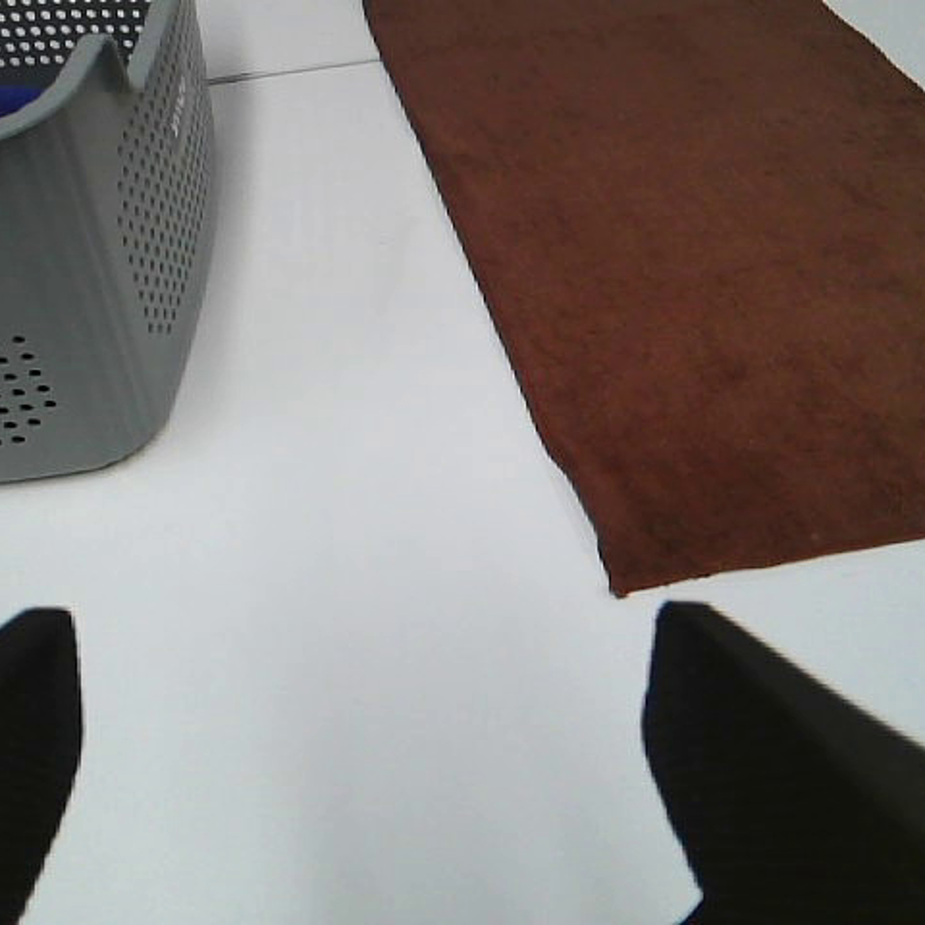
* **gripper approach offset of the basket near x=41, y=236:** 25.7 centimeters
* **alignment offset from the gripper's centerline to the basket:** left by 11.5 centimeters and up by 1.0 centimeters
